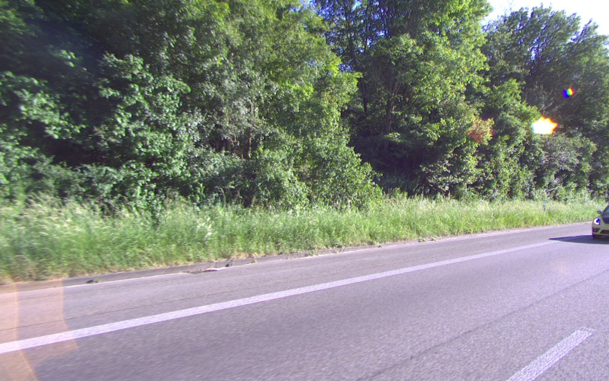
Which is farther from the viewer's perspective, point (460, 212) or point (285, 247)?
point (460, 212)

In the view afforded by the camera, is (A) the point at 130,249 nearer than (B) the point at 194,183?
Yes

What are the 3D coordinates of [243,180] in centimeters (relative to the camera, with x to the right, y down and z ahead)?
(-206, -31, 1307)

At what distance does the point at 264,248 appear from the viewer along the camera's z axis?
31.8ft

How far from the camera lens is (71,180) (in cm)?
1003

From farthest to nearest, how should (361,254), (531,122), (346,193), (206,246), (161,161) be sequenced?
(531,122), (346,193), (161,161), (361,254), (206,246)

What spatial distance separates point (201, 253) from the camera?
28.0 ft

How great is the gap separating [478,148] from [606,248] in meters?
14.1

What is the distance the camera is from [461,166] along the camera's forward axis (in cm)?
2264

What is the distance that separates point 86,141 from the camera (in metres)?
10.3

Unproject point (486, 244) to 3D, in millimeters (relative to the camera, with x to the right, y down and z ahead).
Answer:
(5765, 1658, 11939)

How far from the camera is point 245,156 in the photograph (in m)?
16.6

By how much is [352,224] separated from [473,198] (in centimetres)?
1078

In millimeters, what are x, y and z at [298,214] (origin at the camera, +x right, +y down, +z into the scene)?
(-196, 766, 12751)

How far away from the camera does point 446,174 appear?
2121cm

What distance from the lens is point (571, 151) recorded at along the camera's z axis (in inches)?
1266

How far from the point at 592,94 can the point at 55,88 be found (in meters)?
43.2

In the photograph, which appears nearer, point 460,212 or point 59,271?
point 59,271

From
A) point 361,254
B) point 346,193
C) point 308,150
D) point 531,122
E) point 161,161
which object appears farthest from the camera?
point 531,122

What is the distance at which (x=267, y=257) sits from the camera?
9.46m

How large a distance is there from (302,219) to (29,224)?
6566 millimetres

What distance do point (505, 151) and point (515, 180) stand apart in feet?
10.7

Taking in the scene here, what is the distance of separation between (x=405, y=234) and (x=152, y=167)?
8.43 meters
